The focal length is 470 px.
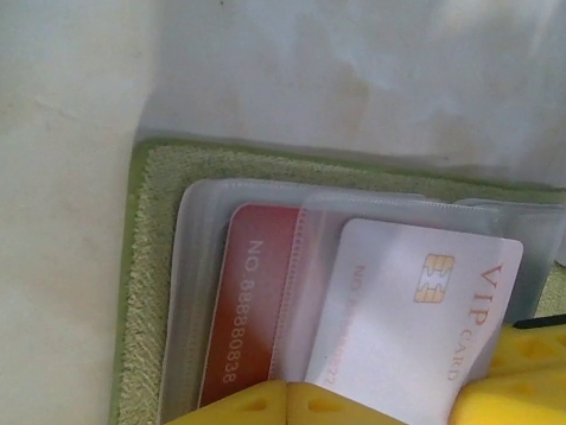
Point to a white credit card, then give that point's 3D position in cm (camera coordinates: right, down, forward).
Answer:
[421,315], at (3.1, 2.3, 10.4)

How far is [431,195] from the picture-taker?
4.63 inches

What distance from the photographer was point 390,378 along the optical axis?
105mm

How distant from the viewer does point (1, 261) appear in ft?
0.204

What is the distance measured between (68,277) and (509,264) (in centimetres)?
9.9

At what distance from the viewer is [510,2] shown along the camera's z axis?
0.119 m

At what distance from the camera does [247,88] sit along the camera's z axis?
7.9cm

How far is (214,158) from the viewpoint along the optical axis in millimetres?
78

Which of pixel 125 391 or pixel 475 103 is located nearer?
pixel 125 391

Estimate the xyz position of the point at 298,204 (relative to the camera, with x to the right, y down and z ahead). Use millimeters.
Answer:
(3, -1, 83)

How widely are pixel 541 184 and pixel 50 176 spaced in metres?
0.154

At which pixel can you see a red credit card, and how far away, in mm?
[255, 303], 83 mm

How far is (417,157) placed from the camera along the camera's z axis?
0.113 meters

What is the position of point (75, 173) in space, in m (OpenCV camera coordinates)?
(-0.029, -0.005, 0.065)

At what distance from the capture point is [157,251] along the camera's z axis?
7.5 centimetres

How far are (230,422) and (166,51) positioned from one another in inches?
2.27

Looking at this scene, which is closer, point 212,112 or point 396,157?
point 212,112

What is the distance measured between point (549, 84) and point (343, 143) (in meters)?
0.088

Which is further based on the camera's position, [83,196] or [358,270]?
[358,270]
